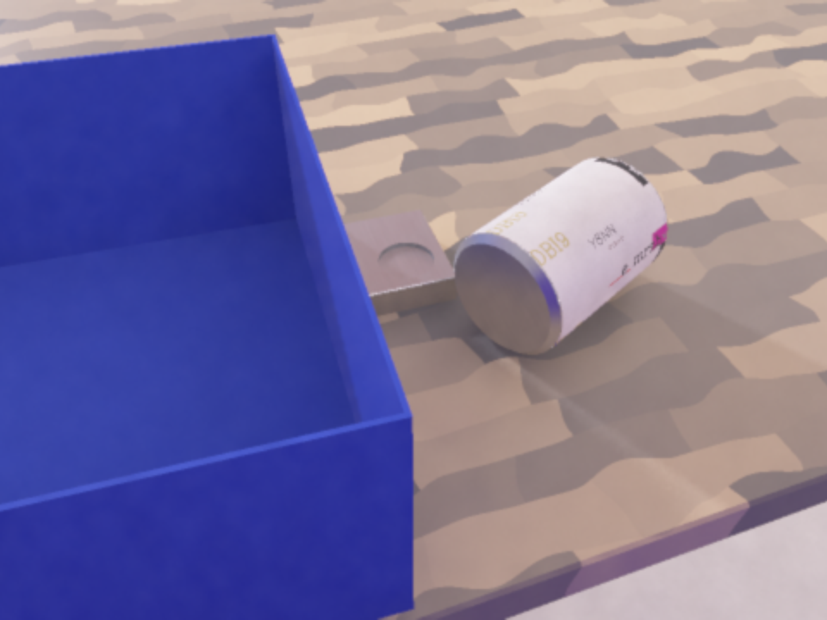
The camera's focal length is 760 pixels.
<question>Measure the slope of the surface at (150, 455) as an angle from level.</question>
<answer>0°.</answer>
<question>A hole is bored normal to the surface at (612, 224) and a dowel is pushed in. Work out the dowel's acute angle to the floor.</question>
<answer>51°.</answer>
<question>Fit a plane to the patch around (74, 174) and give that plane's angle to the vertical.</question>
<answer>0°.</answer>
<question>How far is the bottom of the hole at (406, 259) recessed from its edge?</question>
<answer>0.3 cm.</answer>
